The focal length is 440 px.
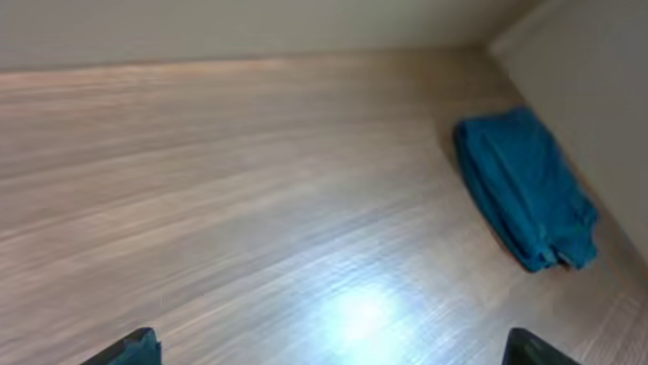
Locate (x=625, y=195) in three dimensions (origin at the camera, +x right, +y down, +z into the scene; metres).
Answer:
(0.537, 0.023, 0.766)

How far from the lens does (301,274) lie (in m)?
0.40

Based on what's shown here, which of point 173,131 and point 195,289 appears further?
point 173,131

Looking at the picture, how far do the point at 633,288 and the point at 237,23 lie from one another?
2.388 feet

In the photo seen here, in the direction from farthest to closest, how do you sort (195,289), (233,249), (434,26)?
(434,26) → (233,249) → (195,289)

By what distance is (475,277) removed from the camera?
0.52m

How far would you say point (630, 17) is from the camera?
0.72m

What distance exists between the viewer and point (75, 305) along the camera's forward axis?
29.9cm

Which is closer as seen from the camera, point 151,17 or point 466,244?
point 151,17

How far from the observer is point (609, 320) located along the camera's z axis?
0.62m

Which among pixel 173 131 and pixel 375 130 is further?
pixel 375 130

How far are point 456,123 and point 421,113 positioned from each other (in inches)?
2.90

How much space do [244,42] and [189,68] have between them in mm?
69

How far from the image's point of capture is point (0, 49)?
342 millimetres

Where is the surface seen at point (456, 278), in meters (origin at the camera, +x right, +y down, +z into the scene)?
(0.153, 0.111, 0.502)

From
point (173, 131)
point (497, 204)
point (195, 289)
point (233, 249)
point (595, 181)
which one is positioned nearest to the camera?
point (195, 289)

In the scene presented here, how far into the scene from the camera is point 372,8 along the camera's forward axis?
56.7 cm

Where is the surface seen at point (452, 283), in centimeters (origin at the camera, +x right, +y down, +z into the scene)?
(14.6, 11.5, 49.5)

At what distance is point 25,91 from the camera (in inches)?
14.17

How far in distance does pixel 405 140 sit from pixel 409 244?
15.8 centimetres

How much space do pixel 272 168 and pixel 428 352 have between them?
23.9 centimetres

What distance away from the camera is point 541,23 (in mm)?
821

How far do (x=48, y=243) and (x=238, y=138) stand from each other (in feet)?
0.64
